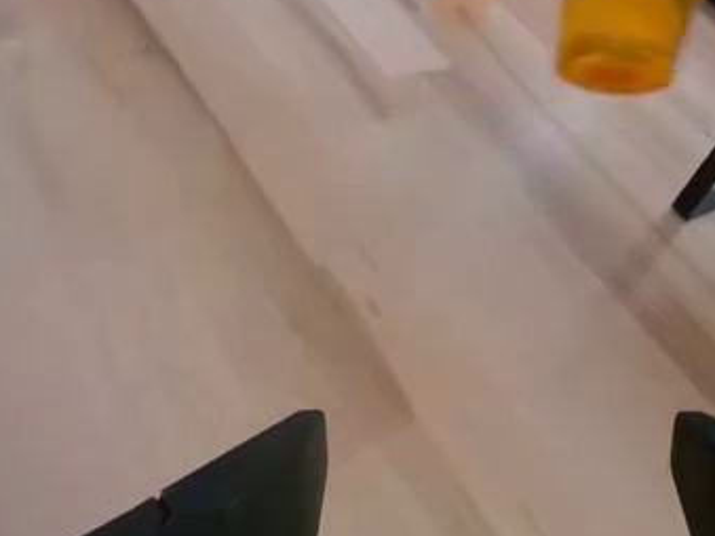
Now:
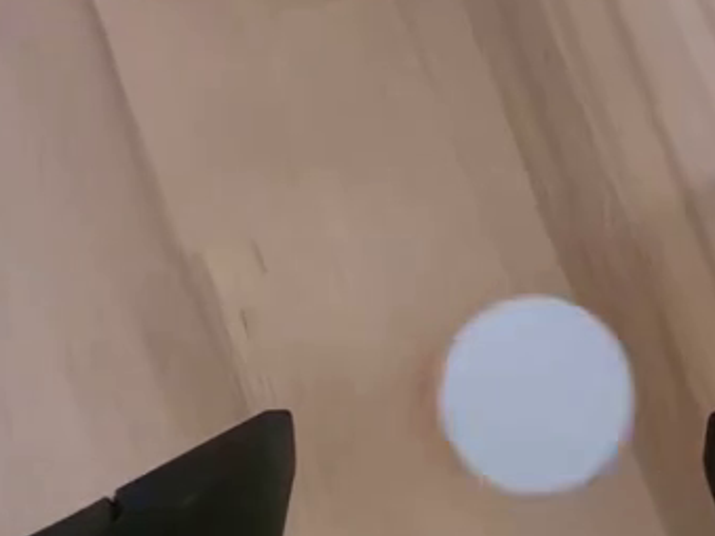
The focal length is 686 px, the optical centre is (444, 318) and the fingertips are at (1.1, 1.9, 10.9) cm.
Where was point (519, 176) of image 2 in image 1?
[542, 219]
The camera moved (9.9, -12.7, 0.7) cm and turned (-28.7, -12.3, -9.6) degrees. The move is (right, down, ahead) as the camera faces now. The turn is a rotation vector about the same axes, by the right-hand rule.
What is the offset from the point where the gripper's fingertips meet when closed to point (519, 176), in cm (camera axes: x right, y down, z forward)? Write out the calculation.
In image 1: (542, 219)
Lens distortion: small
Without the rotation = (542, 219) rotated by (28.7, 12.3, 9.6) degrees = (802, -179)
Parallax in y = -179 - 176 = -355 px
Pixels from centre = -179 - 318 = -497 px
Depth = (focal length × move down - pixels from centre × move ahead) / parallax = (686 × (-12.7) - (-497) × 0.7) / (-355) = (-8712.2 - (-347.9)) / (-355) = -8364.3 / (-355) = 23.6 cm
Right of the camera = (x - centre x) × depth / focal length = (519 - 444) × 23.6 / 686 = 2.6 cm
Down from the camera = (y - centre y) × depth / focal length = (176 - 318) × 23.6 / 686 = -4.9 cm
From the fingertips = (right, down, depth) - fingertips = (2.6, -4.9, 23.6) - (1.1, 1.9, 10.9) = (1.5, -6.8, 12.7) cm
Would closing now pinch that exact spot? no
